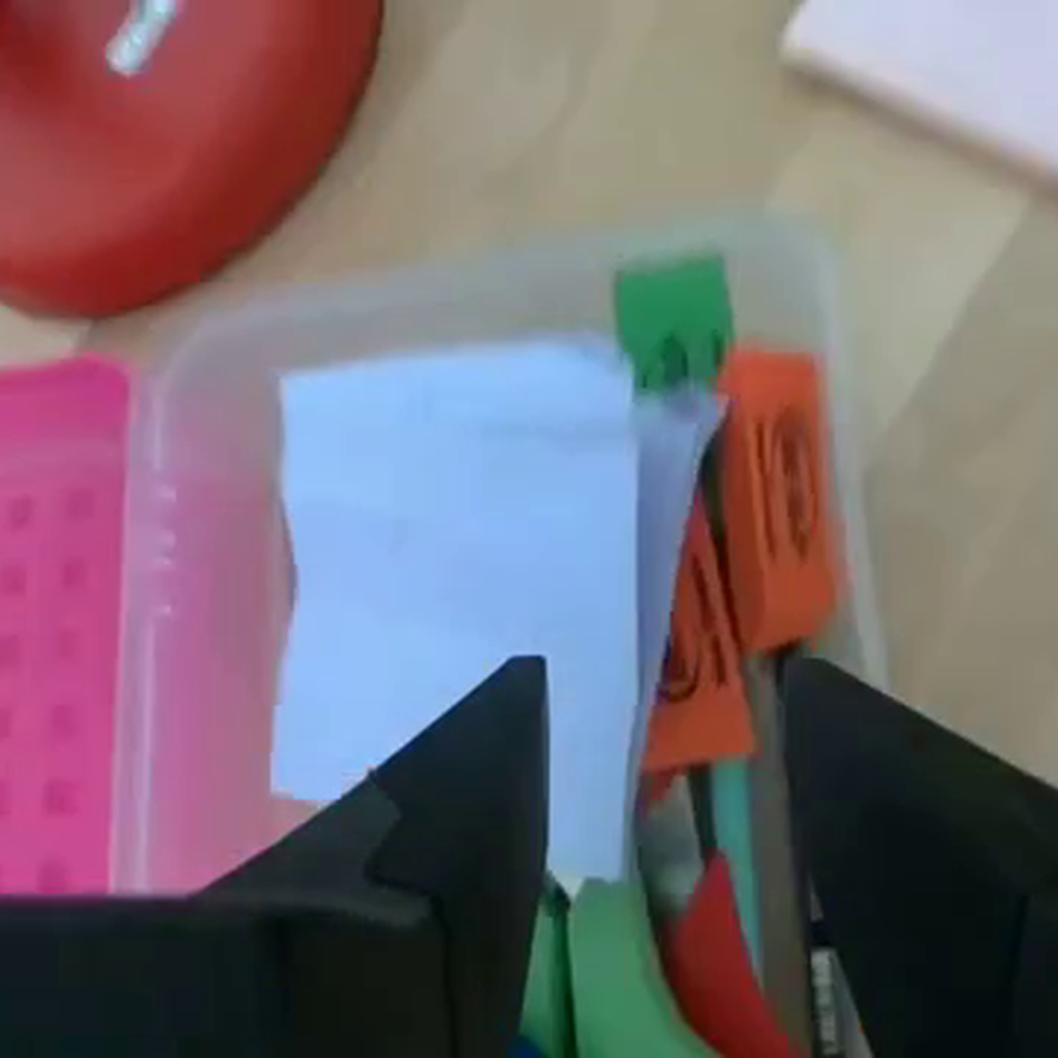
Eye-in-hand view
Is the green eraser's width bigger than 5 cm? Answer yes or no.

No

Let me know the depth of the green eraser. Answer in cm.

16.4

